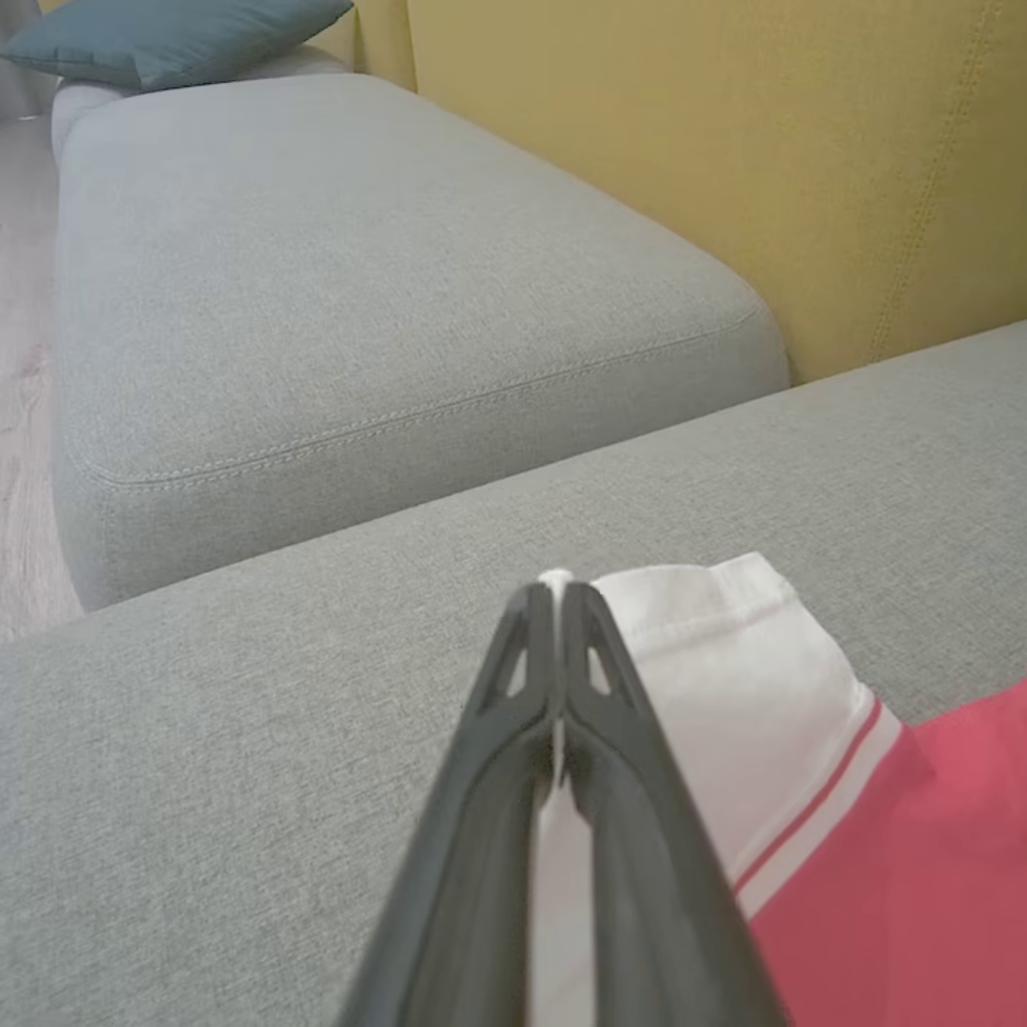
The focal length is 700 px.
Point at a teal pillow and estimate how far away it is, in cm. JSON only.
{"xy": [144, 44], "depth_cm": 111.3}
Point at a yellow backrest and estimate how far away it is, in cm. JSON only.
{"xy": [893, 147], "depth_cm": 49.4}
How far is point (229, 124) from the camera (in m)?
0.906
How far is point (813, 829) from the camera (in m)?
0.187
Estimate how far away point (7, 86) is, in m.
2.508
